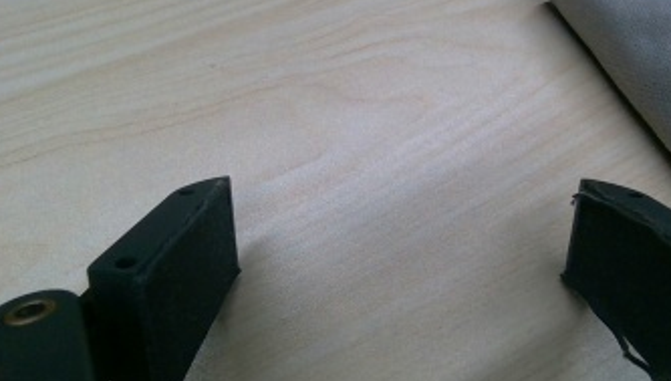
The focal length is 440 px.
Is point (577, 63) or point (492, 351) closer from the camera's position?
point (492, 351)

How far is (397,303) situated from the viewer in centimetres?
9.8

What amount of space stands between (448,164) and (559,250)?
0.034 m

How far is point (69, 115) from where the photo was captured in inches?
5.13

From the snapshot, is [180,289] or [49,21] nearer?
[180,289]

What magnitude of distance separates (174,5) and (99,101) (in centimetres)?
4.4

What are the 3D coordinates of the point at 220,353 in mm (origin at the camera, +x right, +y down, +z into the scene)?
(-24, 35, 96)

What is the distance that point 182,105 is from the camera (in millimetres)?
130

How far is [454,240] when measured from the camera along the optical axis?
10.4 cm

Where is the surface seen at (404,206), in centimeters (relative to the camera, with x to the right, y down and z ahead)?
(1.7, 0.4, 10.9)

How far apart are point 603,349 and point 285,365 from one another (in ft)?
0.223

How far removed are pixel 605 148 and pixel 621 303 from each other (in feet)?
0.184

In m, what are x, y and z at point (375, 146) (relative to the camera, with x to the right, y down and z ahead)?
(0.011, -0.012, 0.118)

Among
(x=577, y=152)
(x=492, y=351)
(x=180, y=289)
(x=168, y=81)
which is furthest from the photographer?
(x=168, y=81)

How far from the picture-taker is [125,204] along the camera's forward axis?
11.5 centimetres

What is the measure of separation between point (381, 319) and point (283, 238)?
30 millimetres

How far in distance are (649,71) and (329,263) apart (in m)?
0.095

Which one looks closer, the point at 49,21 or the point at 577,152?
the point at 577,152

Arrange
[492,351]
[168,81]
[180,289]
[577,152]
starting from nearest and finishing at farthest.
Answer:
[180,289] → [492,351] → [577,152] → [168,81]

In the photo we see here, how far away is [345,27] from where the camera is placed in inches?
5.54

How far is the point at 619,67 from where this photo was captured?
114 millimetres

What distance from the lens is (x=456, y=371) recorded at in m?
0.090

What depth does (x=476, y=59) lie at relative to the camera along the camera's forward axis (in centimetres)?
13.1
